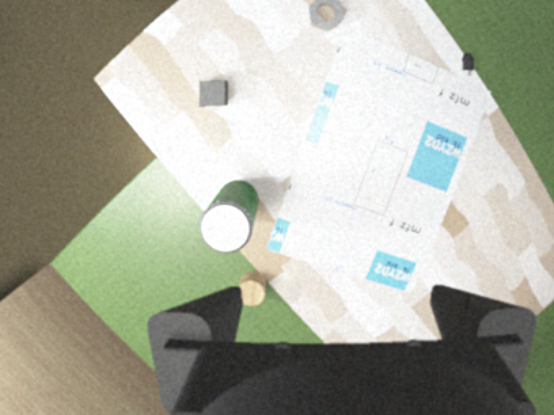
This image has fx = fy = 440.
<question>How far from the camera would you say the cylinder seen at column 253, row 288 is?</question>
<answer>54.1cm.</answer>
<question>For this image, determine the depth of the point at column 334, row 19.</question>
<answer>48.2cm.</answer>
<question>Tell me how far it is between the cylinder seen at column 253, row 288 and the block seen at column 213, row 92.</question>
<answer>24.2cm.</answer>
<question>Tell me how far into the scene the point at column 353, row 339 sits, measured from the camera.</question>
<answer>59.9cm.</answer>
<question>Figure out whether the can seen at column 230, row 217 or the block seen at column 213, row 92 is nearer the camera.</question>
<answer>The can.</answer>
